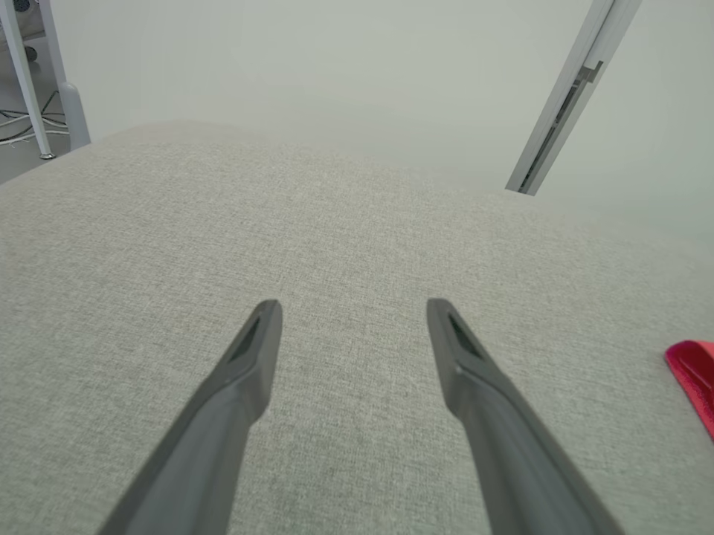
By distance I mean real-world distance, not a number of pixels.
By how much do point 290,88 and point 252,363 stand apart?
30.09 inches

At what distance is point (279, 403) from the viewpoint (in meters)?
0.16

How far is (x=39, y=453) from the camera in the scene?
0.435ft

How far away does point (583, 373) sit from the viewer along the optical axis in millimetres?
203

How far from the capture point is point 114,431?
14.3cm

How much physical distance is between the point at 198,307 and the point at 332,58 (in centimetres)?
64.9

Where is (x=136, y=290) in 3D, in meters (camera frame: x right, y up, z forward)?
(-0.121, -0.013, 0.200)

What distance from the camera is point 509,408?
69 mm

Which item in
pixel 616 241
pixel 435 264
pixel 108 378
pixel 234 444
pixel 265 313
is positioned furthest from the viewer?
pixel 616 241

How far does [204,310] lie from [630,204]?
869 millimetres

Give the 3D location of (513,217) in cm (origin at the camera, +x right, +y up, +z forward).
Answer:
(15.5, 4.9, 35.7)

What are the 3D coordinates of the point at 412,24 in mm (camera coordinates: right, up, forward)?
(97, 424, 643)

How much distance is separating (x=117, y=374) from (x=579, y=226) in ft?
1.34

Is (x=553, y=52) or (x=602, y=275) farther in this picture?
(x=553, y=52)

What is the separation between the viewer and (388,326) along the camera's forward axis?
0.677ft

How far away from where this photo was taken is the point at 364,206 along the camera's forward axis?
12.29 inches

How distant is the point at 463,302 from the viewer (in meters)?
0.23

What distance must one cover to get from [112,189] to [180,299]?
14.4 centimetres

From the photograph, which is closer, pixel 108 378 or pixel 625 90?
pixel 108 378

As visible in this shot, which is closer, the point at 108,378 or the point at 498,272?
the point at 108,378

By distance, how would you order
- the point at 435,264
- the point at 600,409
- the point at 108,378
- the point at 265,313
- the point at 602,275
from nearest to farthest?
1. the point at 265,313
2. the point at 108,378
3. the point at 600,409
4. the point at 435,264
5. the point at 602,275

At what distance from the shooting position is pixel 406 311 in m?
0.22

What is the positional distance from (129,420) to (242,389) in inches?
4.24
